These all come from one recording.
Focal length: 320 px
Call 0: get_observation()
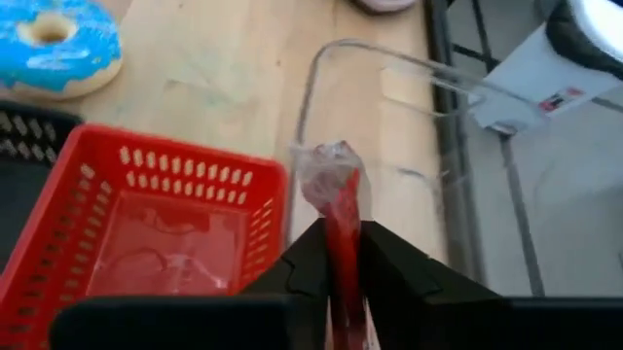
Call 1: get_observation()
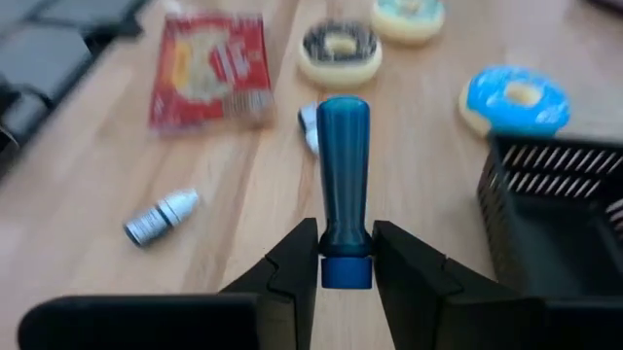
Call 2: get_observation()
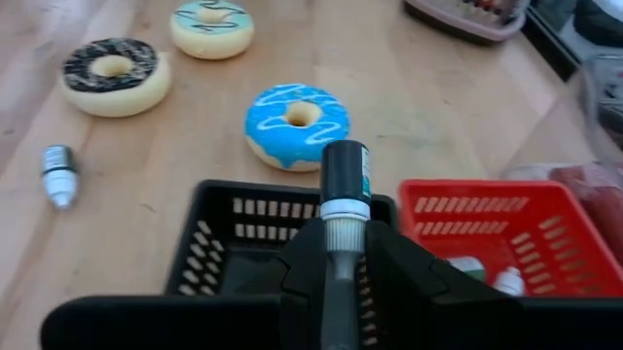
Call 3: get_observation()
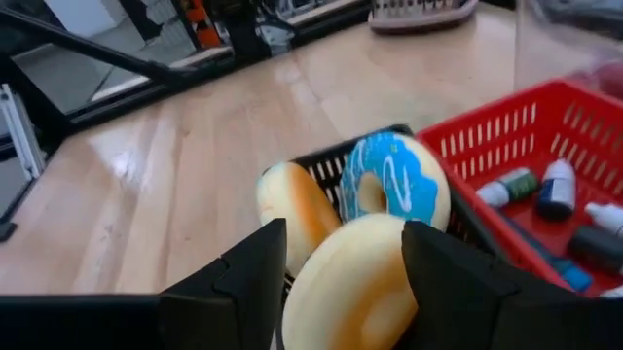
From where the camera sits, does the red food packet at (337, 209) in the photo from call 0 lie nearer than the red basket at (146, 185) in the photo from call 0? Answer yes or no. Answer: yes
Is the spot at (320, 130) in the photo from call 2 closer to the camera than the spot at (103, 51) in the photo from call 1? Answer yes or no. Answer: yes
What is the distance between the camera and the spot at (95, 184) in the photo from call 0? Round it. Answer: 18 centimetres
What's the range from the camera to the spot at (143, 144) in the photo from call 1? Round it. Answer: 26 centimetres
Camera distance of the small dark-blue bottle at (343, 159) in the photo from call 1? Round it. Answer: 10 centimetres
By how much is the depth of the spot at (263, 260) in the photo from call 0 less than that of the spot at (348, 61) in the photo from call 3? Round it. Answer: 29 centimetres
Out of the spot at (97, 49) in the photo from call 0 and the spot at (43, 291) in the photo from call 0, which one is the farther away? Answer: the spot at (97, 49) in the photo from call 0
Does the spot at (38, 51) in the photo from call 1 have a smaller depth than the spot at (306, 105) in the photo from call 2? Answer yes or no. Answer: no
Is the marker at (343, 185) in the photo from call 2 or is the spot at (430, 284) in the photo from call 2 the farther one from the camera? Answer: the marker at (343, 185) in the photo from call 2
